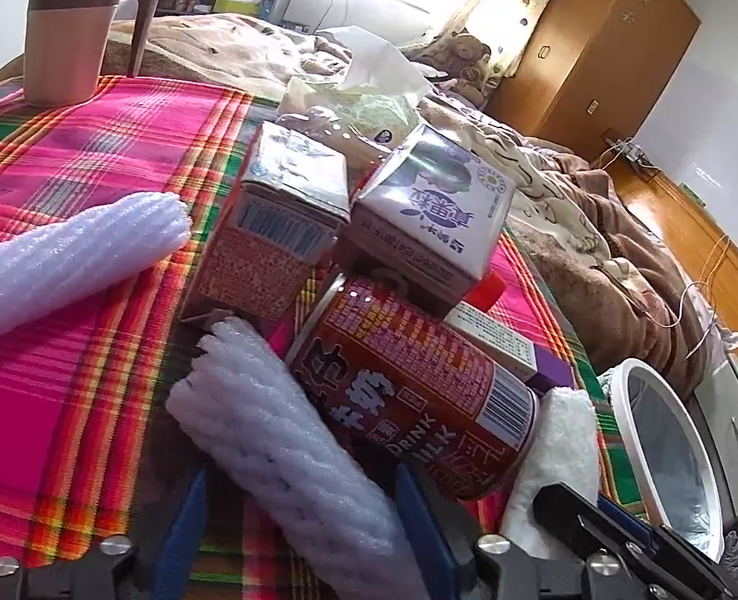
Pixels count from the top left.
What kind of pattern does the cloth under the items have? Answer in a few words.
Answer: a colourful plaid pattern
Please report the distance between the lens and the red drink can at pixel (416,389).
Answer: 116 mm
Estimate depth: the point at (366,541).
Answer: 90 mm
Between the point at (366,541) and the red drink can at pixel (416,389), what's the distance?
Answer: 46 mm
What is the depth value of the point at (3,420)?
Answer: 81 mm
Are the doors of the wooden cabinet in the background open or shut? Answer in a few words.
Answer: they are shut
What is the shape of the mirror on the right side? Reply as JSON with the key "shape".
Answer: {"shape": "oval"}
